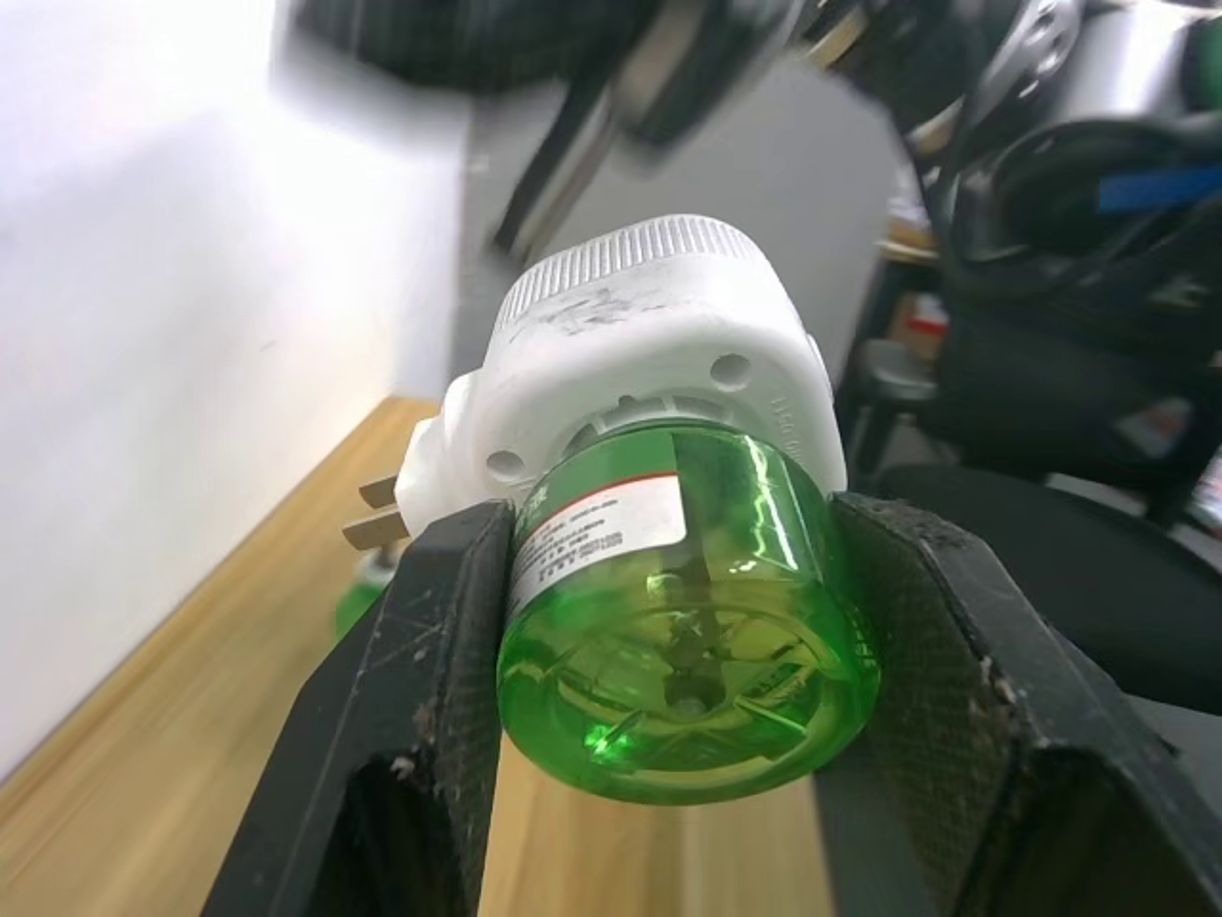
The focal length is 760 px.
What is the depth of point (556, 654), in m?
0.08
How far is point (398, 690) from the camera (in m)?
0.06
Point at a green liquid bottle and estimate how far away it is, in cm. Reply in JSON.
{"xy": [690, 660], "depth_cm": 7.8}
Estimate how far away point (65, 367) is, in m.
0.27
